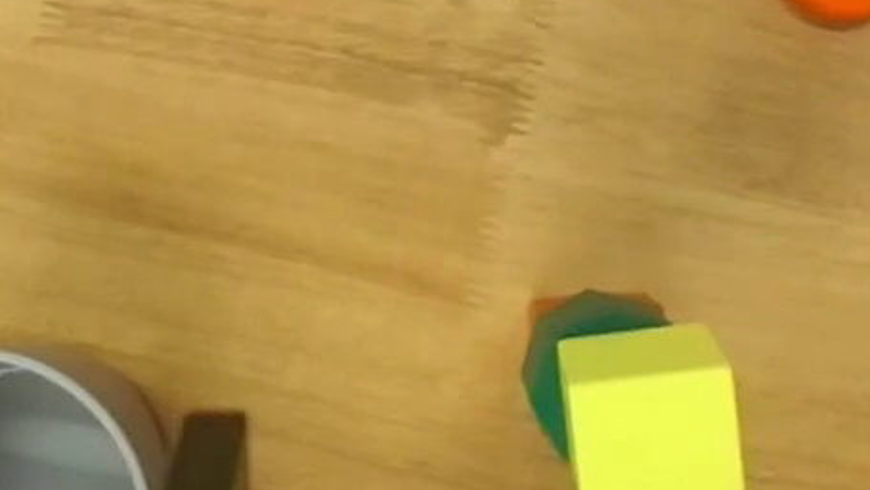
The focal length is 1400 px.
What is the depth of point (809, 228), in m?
0.378
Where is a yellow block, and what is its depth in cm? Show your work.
Position in the image: (652, 431)
Edge pixels: (569, 428), (734, 407)
Apparent span = sqrt((734 - 569)^2 + (428 - 407)^2) = 166 px
True span ≈ 3.4 cm
Distance = focal length * true span / apparent span = 1400 * 3.4 / 166 = 28.7 cm
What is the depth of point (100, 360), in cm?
39.0
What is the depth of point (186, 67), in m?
0.380
